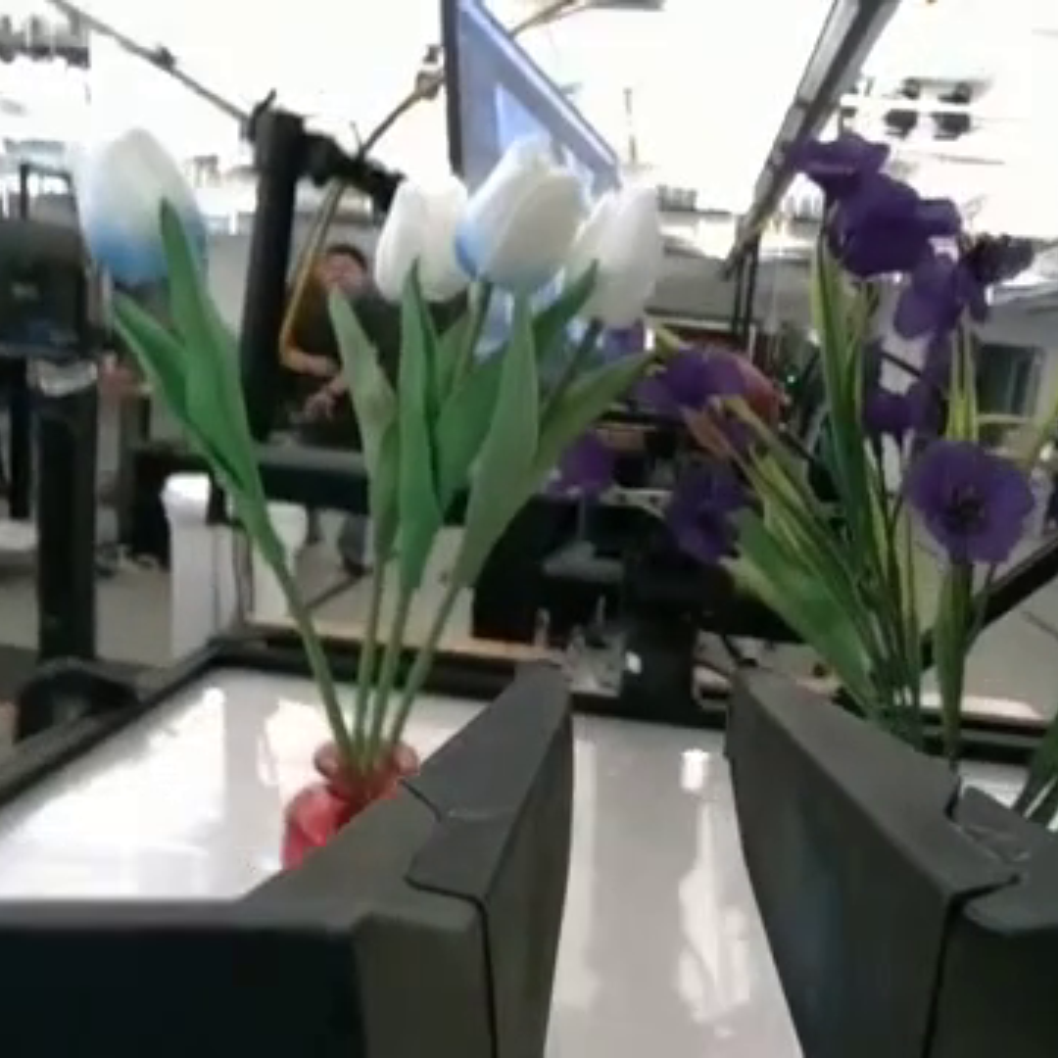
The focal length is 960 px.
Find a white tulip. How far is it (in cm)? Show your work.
Position in the image: (524, 210)
Opposite edges: (491, 279), (552, 158)
Span in the image = √((552 - 491)² + (279 - 158)²) = 136 px
Actual span ≈ 4.2 cm
Depth = focal length · actual span / span in the image = 960 · 4.2 / 136 = 29.6 cm
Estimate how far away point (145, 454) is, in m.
3.895
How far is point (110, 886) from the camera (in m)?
0.477
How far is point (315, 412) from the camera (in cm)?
124.7
